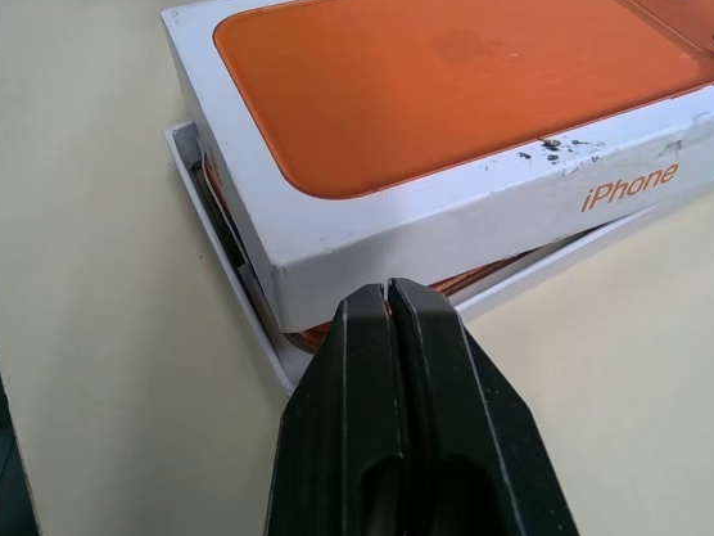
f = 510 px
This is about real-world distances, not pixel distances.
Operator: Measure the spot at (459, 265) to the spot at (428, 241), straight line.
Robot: About 18 millimetres, straight-line.
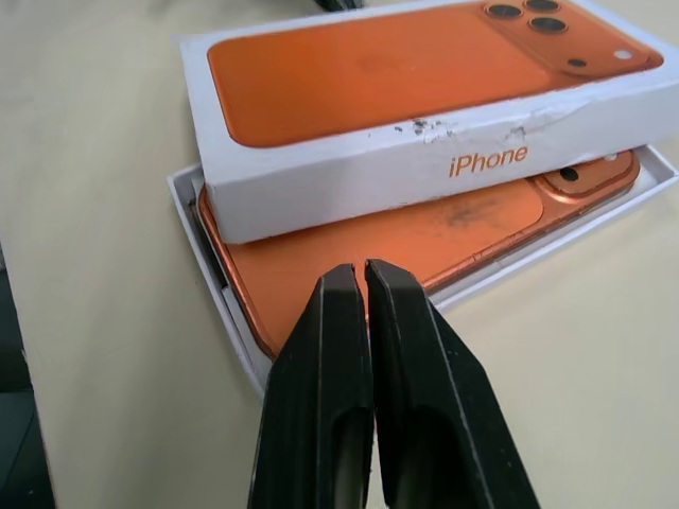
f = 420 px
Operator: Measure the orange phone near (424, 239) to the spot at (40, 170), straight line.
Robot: About 163 millimetres, straight-line.
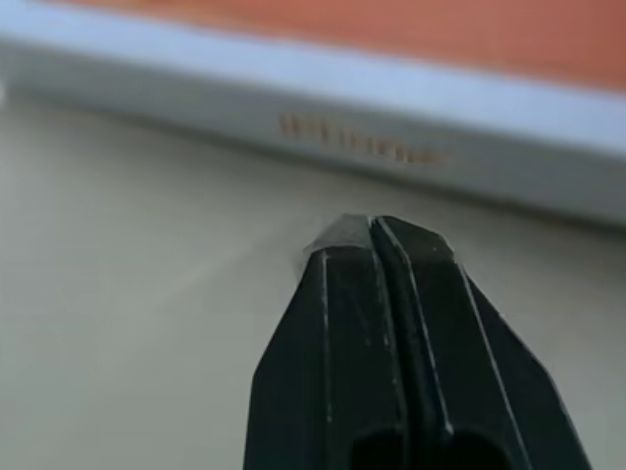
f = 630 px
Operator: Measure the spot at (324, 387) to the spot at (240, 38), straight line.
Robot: About 72 millimetres, straight-line.
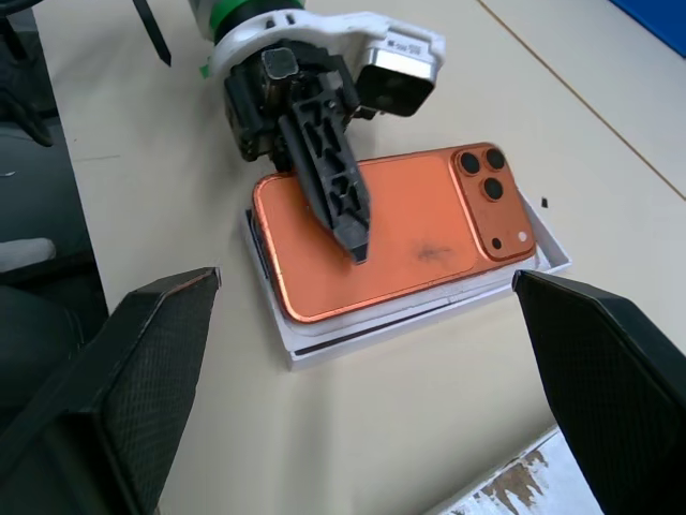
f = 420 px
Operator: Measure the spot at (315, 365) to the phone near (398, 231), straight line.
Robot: About 81 millimetres, straight-line.
